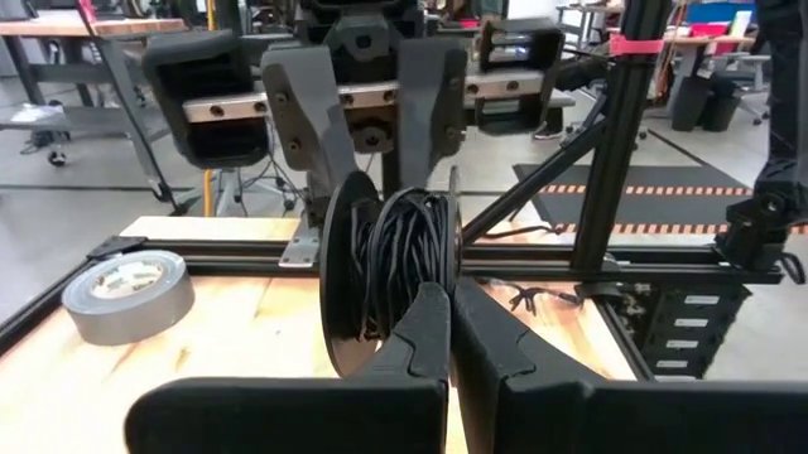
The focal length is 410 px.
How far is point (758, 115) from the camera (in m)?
3.901
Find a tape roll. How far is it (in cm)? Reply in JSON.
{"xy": [128, 300], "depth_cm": 50.4}
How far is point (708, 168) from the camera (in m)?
2.943
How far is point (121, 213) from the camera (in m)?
2.401
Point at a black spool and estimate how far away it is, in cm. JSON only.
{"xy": [369, 265], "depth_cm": 12.9}
